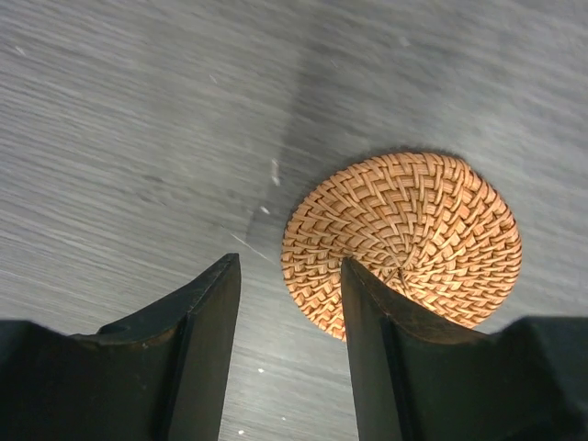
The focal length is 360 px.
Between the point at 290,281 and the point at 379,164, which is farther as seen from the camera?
the point at 290,281

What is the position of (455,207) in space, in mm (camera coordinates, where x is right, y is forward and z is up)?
(61, 135, 6)

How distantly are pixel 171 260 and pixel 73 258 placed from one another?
0.164 ft

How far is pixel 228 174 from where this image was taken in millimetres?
144

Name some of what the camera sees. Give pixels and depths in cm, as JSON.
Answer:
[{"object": "woven coaster", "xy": [401, 242], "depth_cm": 14.3}]

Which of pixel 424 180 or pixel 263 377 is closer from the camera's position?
pixel 424 180

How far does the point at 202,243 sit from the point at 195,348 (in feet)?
0.277

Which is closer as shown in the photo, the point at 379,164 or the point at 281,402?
the point at 379,164

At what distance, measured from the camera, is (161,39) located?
0.121 m

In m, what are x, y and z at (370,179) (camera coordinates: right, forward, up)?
(0.028, 0.134, 0.016)

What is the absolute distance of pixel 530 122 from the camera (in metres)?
0.123

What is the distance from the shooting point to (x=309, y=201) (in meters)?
0.142

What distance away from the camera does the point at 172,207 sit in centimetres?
15.4

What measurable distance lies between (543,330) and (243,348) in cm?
17.7

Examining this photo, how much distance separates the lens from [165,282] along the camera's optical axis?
176mm

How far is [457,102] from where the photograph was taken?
0.401 feet

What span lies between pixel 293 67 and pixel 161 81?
48 mm

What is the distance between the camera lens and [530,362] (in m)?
0.036
